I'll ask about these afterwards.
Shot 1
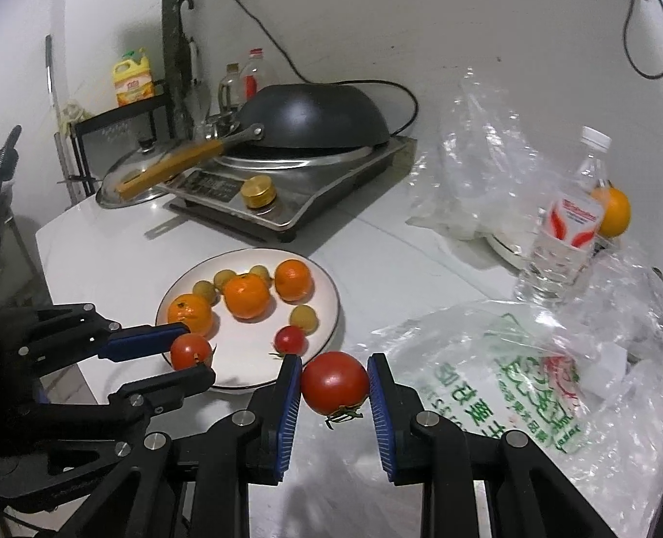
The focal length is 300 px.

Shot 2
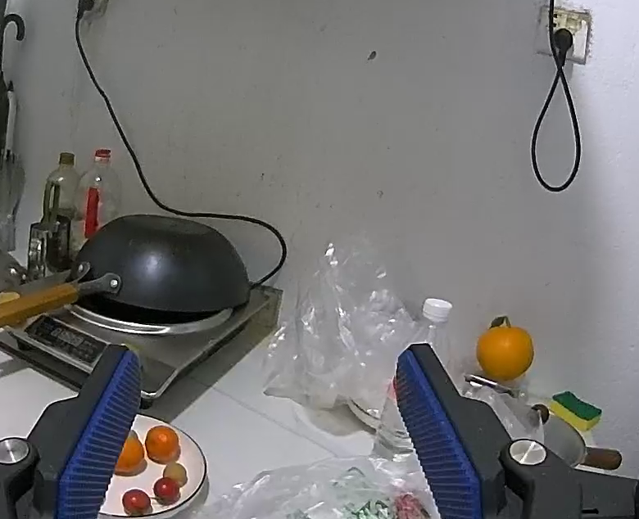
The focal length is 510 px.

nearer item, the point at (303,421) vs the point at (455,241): the point at (303,421)
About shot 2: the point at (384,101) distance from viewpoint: 85.1 cm
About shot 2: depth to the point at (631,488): 8.0 cm
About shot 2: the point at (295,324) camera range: 68.9 cm
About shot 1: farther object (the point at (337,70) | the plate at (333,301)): the point at (337,70)
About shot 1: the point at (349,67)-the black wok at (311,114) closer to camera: the black wok at (311,114)
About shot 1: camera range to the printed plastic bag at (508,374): 23.6 cm
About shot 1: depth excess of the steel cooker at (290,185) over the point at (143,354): 21.9 cm
